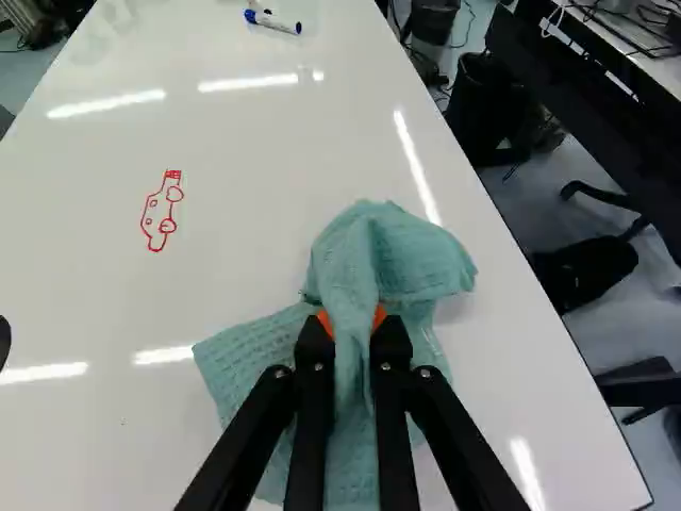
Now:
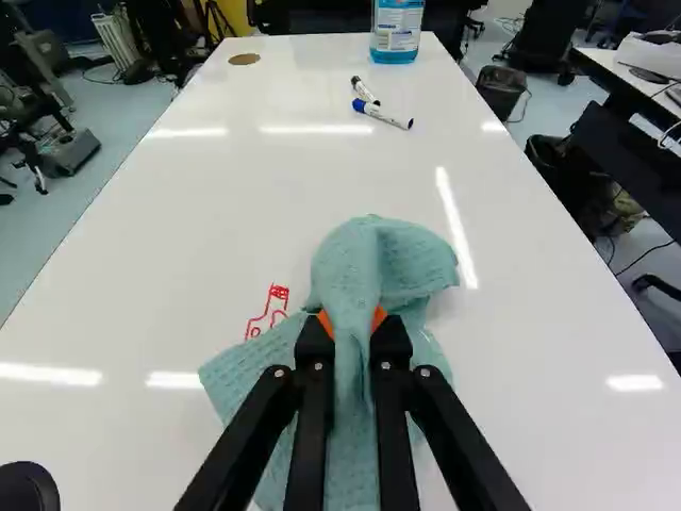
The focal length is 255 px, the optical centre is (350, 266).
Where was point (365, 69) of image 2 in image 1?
out of view
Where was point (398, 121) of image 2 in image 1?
[287, 26]
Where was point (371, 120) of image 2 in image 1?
[266, 32]
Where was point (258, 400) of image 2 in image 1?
on the gripper
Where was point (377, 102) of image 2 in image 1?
[267, 11]
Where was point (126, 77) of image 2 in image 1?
[31, 42]
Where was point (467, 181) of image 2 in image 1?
[346, 73]
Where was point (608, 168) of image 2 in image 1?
[514, 71]
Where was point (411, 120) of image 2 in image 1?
[298, 24]
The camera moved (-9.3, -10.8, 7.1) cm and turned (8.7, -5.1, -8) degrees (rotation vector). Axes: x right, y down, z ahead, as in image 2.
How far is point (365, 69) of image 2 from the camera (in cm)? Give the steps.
In image 1: out of view, so can't triangulate
Depth ≈ 56.8 cm
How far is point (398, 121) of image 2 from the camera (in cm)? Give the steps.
In image 1: (287, 26)
Lens distortion: small
With the camera's turn undone = (287, 26) rotated by (-8.7, 5.1, 8) degrees = (343, 88)
Parallax in x = 343 - 398 = -55 px
Pixels from centre = 343 - 350 = -7 px
Depth = (focal length * move right - pixels from centre * move ahead) / parallax = (255 * (-9.3) - (-7) * 7.1) / (-55) = (-2371.5 - (-49.7)) / (-55) = -2321.8 / (-55) = 42.2 cm
